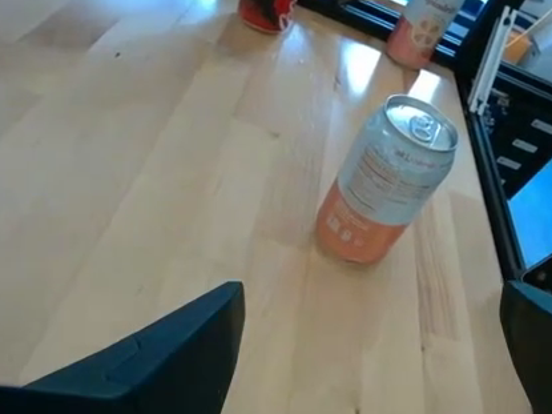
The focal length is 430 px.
does the camera sit more than 20in from the pink can seen at (385, 180) No.
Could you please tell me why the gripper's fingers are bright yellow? The gripper's fingers are actually dark, not bright yellow.
What is the Euclidean distance between pixel (156, 152) and the pink can seen at (385, 180)? A rough figure will do. About 7in apart.
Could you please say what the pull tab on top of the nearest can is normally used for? It is normally used for opening the can so that someone can drink from it.
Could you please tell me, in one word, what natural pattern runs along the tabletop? Woodgrain
